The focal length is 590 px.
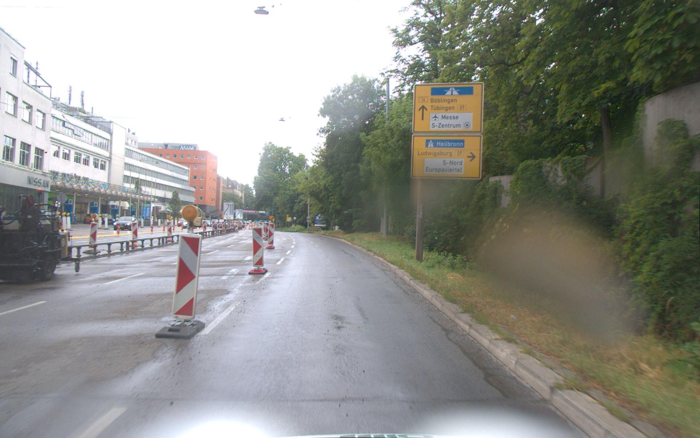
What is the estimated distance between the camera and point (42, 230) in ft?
45.3

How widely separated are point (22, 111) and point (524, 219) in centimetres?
5635

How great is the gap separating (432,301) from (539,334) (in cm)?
383

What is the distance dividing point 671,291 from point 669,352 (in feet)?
5.80

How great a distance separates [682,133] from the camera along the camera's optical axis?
8735mm

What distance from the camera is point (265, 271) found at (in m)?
16.7

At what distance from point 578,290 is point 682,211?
5.67m

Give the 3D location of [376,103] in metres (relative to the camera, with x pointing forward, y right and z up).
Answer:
(49.99, 1.72, 9.02)

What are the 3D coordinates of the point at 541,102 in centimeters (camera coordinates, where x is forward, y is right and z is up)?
(2234, 706, 407)

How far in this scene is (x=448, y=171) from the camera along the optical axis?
63.6 feet

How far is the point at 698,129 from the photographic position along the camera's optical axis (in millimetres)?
8584

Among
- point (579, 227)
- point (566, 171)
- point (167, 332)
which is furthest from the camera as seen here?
point (566, 171)

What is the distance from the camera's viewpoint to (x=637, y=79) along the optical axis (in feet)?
29.5

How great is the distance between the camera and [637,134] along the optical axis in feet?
33.1

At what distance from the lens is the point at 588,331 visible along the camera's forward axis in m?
7.65

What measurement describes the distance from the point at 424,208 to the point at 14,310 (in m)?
22.6

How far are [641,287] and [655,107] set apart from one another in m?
2.86

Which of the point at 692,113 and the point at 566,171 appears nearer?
the point at 692,113

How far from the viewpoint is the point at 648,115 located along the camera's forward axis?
9.86m

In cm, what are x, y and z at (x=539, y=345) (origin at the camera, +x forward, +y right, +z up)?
(681, 213, -143)

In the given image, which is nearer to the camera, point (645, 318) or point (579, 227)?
point (645, 318)

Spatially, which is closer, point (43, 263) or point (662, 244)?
point (662, 244)

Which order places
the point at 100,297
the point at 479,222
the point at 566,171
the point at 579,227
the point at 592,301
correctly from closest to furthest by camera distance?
1. the point at 100,297
2. the point at 592,301
3. the point at 579,227
4. the point at 566,171
5. the point at 479,222
